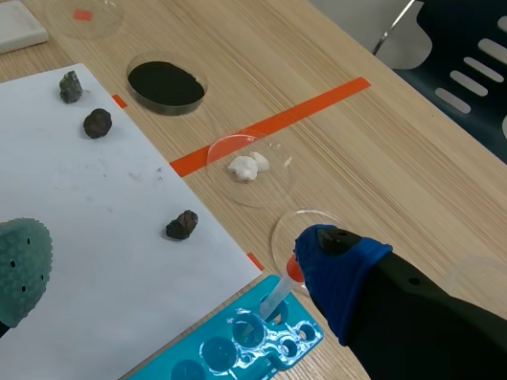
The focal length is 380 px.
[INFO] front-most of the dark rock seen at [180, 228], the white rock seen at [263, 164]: The dark rock
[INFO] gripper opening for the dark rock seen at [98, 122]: 2.8 centimetres
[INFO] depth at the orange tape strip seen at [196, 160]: 37.4 centimetres
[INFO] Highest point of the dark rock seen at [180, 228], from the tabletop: 2.0 centimetres
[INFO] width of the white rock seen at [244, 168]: 2.7 centimetres
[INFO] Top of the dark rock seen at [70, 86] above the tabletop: 2.2 centimetres
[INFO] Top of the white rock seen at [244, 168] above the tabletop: 1.5 centimetres
